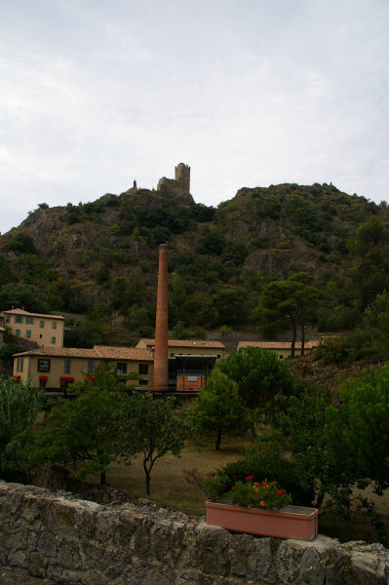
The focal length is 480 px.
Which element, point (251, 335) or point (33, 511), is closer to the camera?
point (33, 511)

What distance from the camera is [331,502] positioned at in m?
14.1

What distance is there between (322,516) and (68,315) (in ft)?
185

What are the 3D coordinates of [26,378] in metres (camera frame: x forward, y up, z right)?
(36.84, -6.59, -12.82)

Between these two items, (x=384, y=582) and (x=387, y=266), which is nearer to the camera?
(x=384, y=582)

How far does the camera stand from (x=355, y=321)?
5322 cm

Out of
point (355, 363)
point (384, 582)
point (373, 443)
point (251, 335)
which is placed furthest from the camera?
point (251, 335)

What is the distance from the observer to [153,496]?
61.2ft

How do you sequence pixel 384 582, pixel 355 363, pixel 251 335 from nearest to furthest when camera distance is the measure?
pixel 384 582 < pixel 355 363 < pixel 251 335

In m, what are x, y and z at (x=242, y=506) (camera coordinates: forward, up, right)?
(12.50, -5.55, 1.24)

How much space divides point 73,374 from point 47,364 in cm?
239

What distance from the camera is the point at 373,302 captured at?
42625 mm

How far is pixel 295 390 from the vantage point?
2839cm

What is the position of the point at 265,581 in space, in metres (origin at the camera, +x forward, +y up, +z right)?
(11.66, -6.99, 1.72)

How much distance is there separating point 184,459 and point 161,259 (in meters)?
24.6

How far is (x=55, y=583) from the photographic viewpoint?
48.9 feet

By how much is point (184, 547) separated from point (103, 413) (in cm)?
870

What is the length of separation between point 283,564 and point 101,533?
5608 millimetres

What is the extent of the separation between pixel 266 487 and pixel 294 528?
3.89 feet

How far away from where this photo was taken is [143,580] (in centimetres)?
1331

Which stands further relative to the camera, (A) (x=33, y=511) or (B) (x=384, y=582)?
(A) (x=33, y=511)

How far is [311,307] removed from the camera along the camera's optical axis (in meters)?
51.5

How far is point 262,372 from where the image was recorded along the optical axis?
27.6 m
